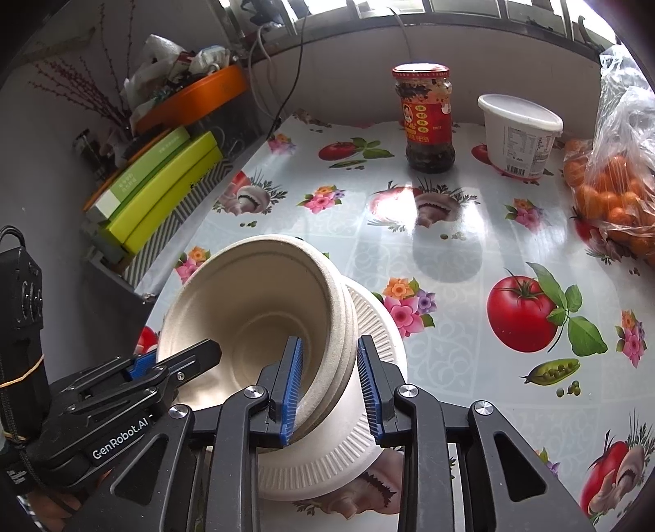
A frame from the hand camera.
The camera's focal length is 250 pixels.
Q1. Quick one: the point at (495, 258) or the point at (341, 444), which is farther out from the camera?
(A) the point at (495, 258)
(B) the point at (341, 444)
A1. A

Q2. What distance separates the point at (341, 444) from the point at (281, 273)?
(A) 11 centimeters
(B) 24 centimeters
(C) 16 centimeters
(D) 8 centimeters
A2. A

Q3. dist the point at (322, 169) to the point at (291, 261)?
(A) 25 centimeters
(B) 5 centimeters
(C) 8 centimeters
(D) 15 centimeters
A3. A

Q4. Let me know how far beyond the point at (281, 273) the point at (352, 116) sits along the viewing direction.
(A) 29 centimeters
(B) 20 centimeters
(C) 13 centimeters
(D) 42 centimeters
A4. A

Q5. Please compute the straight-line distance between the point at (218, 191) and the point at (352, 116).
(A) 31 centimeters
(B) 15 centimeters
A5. A

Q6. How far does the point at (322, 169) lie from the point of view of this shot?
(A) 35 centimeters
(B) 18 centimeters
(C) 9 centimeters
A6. A

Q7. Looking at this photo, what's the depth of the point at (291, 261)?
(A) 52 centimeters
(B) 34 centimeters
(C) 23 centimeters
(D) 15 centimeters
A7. D

